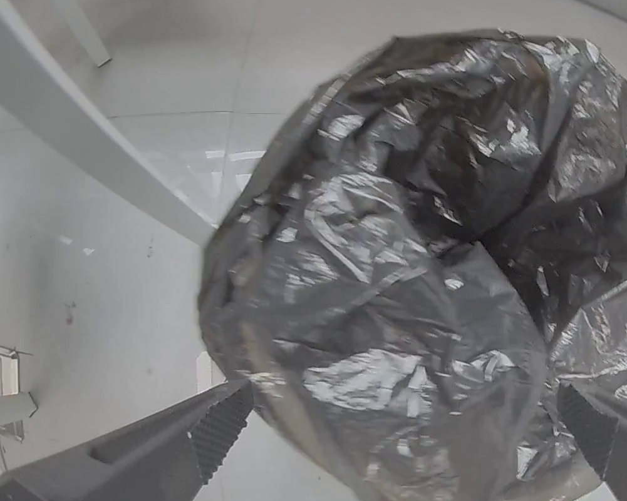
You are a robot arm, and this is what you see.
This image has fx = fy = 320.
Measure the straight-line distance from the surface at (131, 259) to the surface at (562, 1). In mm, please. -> About 980 millimeters.
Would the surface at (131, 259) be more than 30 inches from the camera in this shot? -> no
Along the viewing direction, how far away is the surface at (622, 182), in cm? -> Around 11.9 centimeters.
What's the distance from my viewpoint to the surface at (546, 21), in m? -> Somewhere near 0.461 meters.
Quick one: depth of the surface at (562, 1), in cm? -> About 48.0 centimeters from the camera.
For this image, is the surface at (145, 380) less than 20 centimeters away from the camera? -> no
